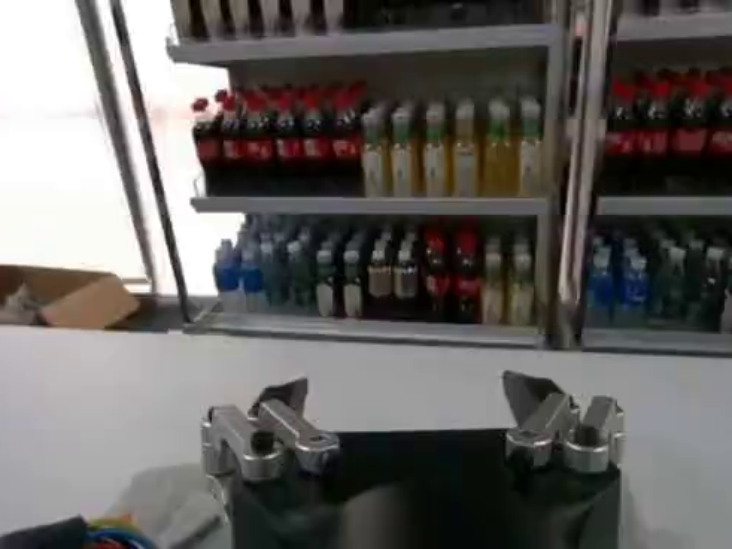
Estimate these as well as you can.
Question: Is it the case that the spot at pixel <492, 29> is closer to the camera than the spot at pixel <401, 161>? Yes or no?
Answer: Yes.

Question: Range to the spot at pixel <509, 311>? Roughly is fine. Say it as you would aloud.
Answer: Four feet.

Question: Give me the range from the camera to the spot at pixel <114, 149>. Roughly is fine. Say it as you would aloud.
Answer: Seven feet.

